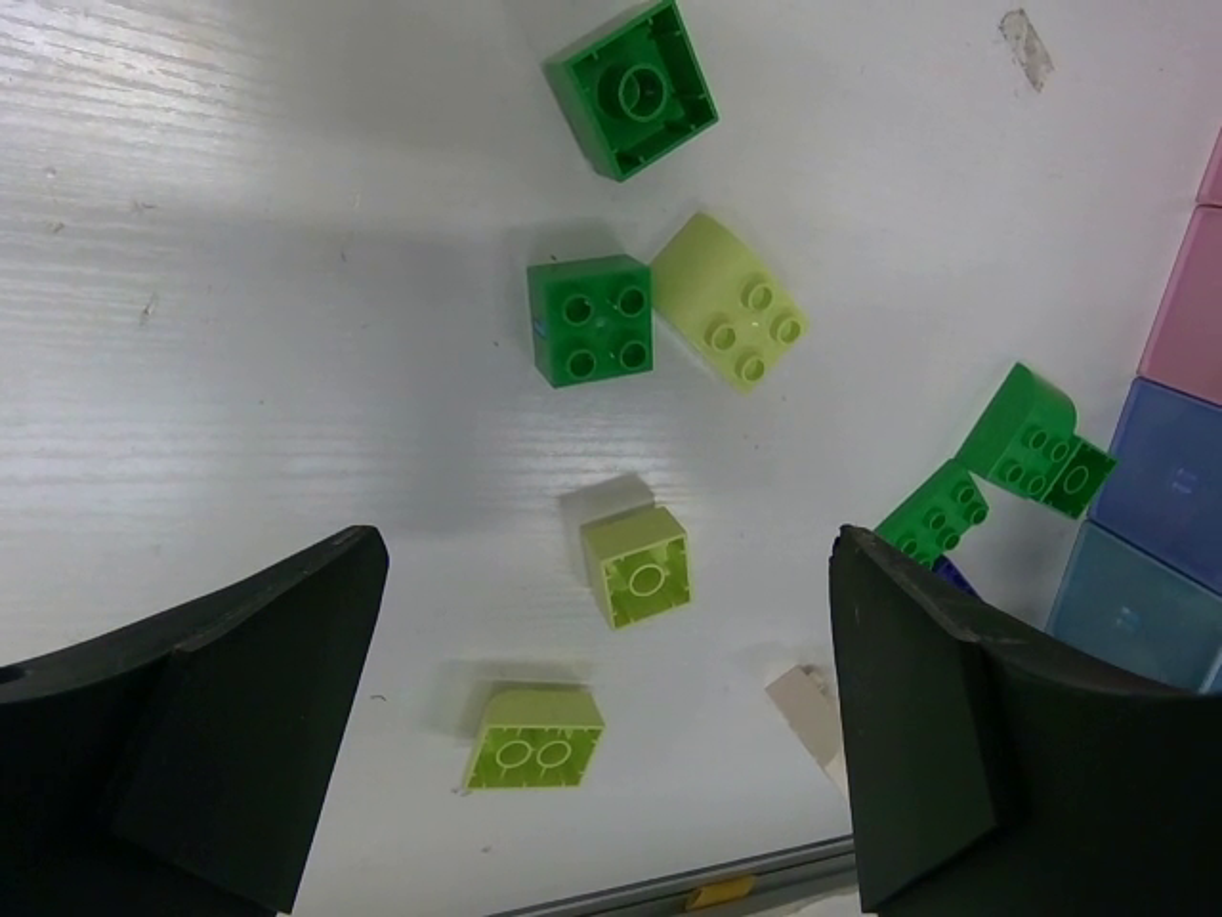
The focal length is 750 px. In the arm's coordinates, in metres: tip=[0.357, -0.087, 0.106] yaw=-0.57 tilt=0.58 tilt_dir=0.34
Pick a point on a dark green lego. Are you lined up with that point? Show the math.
Dark green lego: at (592, 306)
Where the gripper would land: (478, 398)
Offset right in the picture ≈ 0.029 m
Offset up in the picture ≈ 0.031 m
Picture right, in the arm's axes = (cos(yaw), sin(yaw)) = (cos(-0.57), sin(-0.57)) = (0.842, -0.540)
Picture up, in the arm's axes = (-sin(yaw), cos(yaw)) = (0.540, 0.842)
Move = offset right × picture right + offset up × picture up = 0.029 × (0.842, -0.540) + 0.031 × (0.540, 0.842) = (0.041, 0.010) m
Goal = tip + move = (0.357, -0.087) + (0.041, 0.010) = (0.398, -0.077) m
Length of the move = √(0.041² + 0.010²) = 0.042 m
Lined up (within 0.02 m)? 0.042 ≥ 0.02, so no
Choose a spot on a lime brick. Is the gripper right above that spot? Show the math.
Lime brick: at (722, 300)
Where the gripper would land: (478, 398)
Offset right in the picture ≈ 0.071 m
Offset up in the picture ≈ 0.029 m
Picture right, in the arm's axes = (cos(yaw), sin(yaw)) = (cos(-0.57), sin(-0.57)) = (0.842, -0.540)
Picture up, in the arm's axes = (-sin(yaw), cos(yaw)) = (0.540, 0.842)
Move = offset right × picture right + offset up × picture up = 0.071 × (0.842, -0.540) + 0.029 × (0.540, 0.842) = (0.075, -0.014) m
Goal = tip + move = (0.357, -0.087) + (0.075, -0.014) = (0.432, -0.101) m
Length of the move = √(0.075² + (-0.014)²) = 0.076 m
Lined up (within 0.02 m)? 0.076 ≥ 0.02, so no
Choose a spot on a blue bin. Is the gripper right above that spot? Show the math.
Blue bin: at (1127, 610)
Where the gripper would land: (478, 398)
Offset right in the picture ≈ 0.298 m
Offset up in the picture ≈ -0.135 m
Picture right, in the arm's axes = (cos(yaw), sin(yaw)) = (cos(-0.57), sin(-0.57)) = (0.842, -0.540)
Picture up, in the arm's axes = (-sin(yaw), cos(yaw)) = (0.540, 0.842)
Move = offset right × picture right + offset up × picture up = 0.298 × (0.842, -0.540) + (-0.135) × (0.540, 0.842) = (0.178, -0.275) m
Goal = tip + move = (0.357, -0.087) + (0.178, -0.275) = (0.535, -0.362) m
Length of the move = √(0.178² + (-0.275)²) = 0.328 m
Lined up (within 0.02 m)? 0.328 ≥ 0.02, so no
